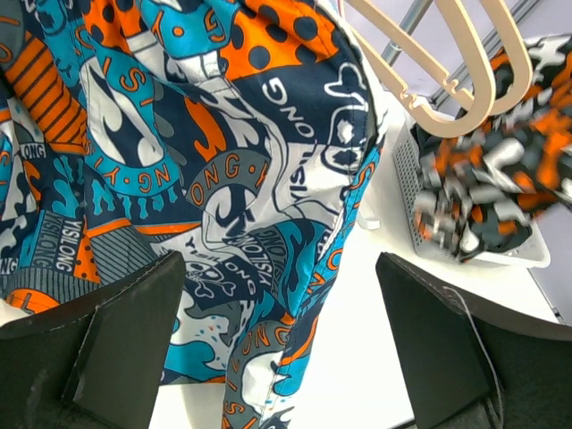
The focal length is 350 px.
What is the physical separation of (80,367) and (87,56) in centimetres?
31.2

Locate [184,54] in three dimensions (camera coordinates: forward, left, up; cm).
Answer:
(20.2, 6.0, 9.5)

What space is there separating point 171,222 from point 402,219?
19.61 inches

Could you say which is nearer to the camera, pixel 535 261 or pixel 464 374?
pixel 464 374

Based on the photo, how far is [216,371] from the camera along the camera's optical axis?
422 mm

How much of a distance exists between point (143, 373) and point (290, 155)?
0.512ft

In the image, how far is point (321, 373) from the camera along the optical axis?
0.483m

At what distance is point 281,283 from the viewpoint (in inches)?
10.69

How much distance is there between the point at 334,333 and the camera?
520 mm

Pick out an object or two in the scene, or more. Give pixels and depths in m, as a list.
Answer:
- teal-blue-orange garment (206, 161): 0.302 m

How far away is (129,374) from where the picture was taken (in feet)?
0.316

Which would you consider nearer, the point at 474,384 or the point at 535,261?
the point at 474,384

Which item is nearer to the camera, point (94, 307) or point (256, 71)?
point (94, 307)

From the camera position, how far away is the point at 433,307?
0.096 metres

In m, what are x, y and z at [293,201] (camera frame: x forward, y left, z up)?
(0.232, -0.004, 0.011)

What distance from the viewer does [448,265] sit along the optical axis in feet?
2.240

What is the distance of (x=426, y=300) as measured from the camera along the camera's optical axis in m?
0.101

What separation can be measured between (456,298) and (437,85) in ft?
3.547
